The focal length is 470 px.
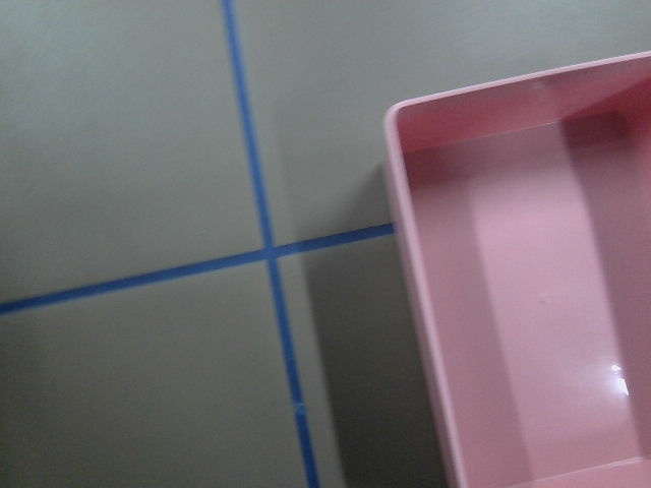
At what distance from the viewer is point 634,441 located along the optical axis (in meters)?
0.404

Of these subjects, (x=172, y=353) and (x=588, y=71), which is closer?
(x=588, y=71)

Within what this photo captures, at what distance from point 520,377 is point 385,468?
0.140 m

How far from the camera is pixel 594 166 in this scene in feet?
1.380

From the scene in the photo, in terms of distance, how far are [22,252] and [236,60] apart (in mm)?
259

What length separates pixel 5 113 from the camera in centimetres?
43.2

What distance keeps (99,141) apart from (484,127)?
1.123 feet

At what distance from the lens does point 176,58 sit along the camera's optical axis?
0.435m

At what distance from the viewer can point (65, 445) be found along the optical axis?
410 millimetres

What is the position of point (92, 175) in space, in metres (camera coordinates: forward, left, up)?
(0.427, 0.211, 0.065)

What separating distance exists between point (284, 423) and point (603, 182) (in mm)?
353

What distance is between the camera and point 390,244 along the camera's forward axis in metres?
0.421

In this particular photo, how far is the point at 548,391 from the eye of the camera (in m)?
0.407

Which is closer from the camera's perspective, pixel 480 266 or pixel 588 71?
pixel 588 71

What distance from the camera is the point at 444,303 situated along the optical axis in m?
0.413

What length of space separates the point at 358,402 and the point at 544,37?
37.1 cm

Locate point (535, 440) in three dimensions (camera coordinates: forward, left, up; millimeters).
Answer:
(405, -179, -166)

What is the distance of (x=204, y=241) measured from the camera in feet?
1.385

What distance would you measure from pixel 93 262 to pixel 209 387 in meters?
0.152

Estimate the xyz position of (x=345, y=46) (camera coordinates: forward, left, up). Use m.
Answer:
(0.434, -0.018, 0.184)

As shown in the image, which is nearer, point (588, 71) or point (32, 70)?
point (588, 71)
